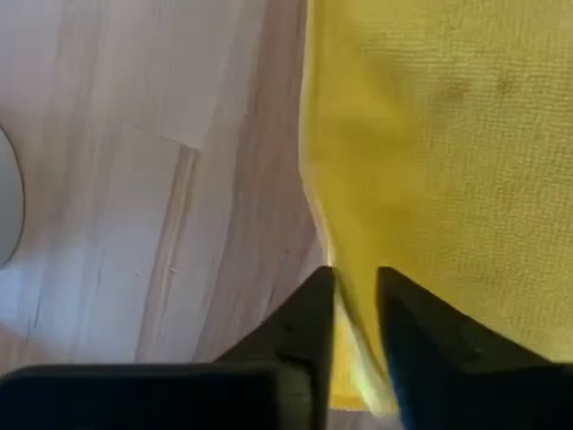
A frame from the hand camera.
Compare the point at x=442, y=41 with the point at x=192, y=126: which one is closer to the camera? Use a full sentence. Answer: Between the point at x=192, y=126 and the point at x=442, y=41, the nearer to the camera turns out to be the point at x=442, y=41.
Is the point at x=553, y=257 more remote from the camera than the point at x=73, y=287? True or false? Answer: False
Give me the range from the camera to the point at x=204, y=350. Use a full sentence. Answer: From the lens, the point at x=204, y=350 is about 174 mm away.
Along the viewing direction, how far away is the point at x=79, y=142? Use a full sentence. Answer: The depth of the point at x=79, y=142 is 185 mm.
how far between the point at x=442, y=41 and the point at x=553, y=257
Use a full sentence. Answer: The distance of the point at x=442, y=41 from the point at x=553, y=257 is about 76 mm.
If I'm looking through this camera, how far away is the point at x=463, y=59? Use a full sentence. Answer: The camera depth at the point at x=463, y=59 is 116 mm.
